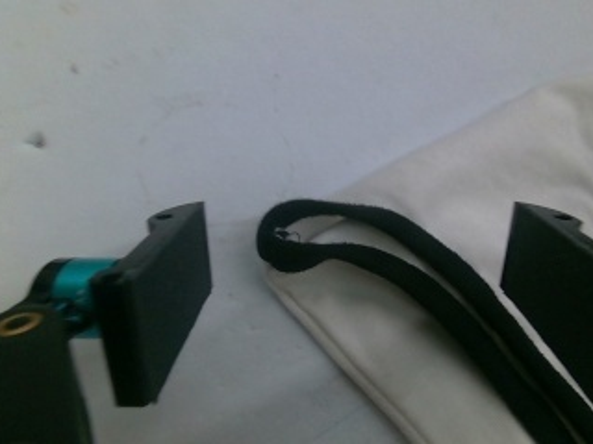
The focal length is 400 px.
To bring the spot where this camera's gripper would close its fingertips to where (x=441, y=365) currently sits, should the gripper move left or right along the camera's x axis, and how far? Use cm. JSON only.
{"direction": "right", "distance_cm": 2.5}

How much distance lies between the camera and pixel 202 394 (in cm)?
10.1

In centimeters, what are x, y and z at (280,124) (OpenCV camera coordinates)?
(-0.6, -3.5, 14.7)

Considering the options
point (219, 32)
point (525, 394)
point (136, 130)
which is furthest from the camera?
point (219, 32)

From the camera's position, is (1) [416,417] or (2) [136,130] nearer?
(1) [416,417]

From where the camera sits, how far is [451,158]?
0.152 metres

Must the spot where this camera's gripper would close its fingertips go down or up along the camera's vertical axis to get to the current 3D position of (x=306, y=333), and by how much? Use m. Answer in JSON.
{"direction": "down", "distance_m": 0.024}

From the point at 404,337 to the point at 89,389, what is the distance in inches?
3.22

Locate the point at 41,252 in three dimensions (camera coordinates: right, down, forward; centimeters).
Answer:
(-6.9, 0.8, 11.3)

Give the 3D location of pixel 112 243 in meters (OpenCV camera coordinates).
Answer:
(-0.052, 0.006, 0.117)

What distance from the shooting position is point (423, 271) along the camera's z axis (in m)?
0.124

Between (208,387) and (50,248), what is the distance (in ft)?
0.189

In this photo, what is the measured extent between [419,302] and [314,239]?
0.037 metres

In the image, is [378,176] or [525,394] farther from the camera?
[378,176]

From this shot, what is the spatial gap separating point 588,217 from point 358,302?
10.3cm

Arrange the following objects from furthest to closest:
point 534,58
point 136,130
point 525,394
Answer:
1. point 534,58
2. point 136,130
3. point 525,394

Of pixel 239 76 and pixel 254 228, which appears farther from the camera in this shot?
pixel 239 76

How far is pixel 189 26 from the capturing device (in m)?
0.166

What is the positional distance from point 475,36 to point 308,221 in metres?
0.142

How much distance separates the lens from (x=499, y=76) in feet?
0.597

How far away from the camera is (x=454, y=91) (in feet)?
0.563

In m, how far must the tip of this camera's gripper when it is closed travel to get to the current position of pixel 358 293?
0.016

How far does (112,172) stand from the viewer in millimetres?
128

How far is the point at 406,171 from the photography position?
0.478 ft

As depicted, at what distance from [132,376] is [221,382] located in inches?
1.58

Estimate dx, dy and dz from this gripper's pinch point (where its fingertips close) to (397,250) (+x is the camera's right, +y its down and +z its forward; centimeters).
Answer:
(1.6, 0.2, 1.5)

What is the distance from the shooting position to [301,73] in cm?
16.2
